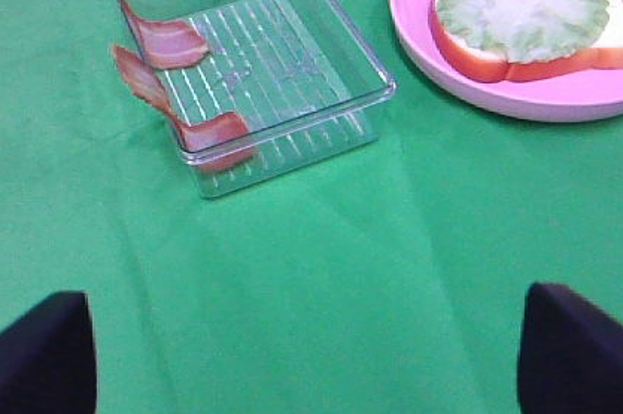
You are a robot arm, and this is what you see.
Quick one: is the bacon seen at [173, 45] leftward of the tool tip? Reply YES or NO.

YES

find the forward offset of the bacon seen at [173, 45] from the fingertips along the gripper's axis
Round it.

42 cm

